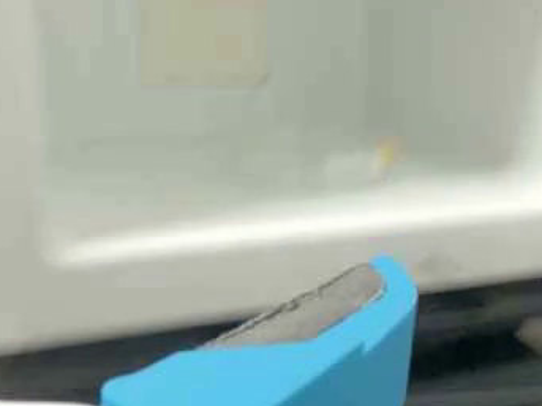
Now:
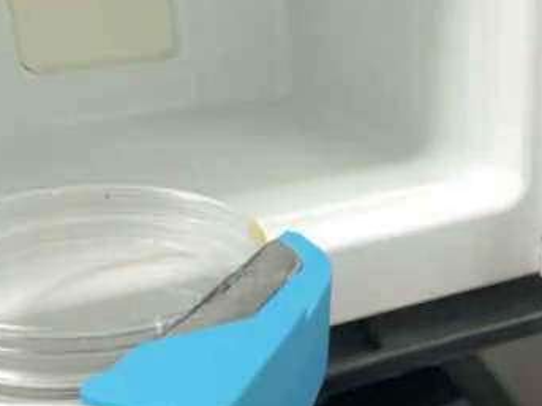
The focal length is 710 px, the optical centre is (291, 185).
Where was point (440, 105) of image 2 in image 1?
[527, 131]
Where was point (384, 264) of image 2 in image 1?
[499, 242]
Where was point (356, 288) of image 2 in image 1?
[477, 258]
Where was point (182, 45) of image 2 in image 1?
[276, 76]
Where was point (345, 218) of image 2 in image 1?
[469, 204]
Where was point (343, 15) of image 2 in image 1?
[429, 60]
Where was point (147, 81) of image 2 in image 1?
[243, 104]
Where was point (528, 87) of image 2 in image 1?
out of view
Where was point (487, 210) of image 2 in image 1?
out of view
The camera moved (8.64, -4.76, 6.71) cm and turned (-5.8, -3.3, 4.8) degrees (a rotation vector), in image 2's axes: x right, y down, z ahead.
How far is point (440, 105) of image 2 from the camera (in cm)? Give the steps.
Same point in image 1: (527, 131)
Lens distortion: small
Corrected for the turn = (527, 131) rotated by (5.8, 3.3, -4.8) degrees = (569, 34)
Parallax in x = 569 - 440 = 129 px
Pixels from centre = 569 - 291 = 278 px
Depth = (focal length * move right - pixels from centre * move ahead) / parallax = (710 * 8.64 - 278 * 6.71) / 129 = (6134.4 - 1865.38) / 129 = 4269.02 / 129 = 33.1 cm
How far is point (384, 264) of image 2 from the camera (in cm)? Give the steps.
Same point in image 1: (499, 242)
Lens distortion: small
Corrected for the turn = (499, 242) rotated by (5.8, 3.3, -4.8) degrees = (545, 151)
Parallax in x = 545 - 384 = 161 px
Pixels from centre = 545 - 291 = 254 px
Depth = (focal length * move right - pixels from centre * move ahead) / parallax = (710 * 8.64 - 254 * 6.71) / 161 = (6134.4 - 1704.34) / 161 = 4430.06 / 161 = 27.5 cm
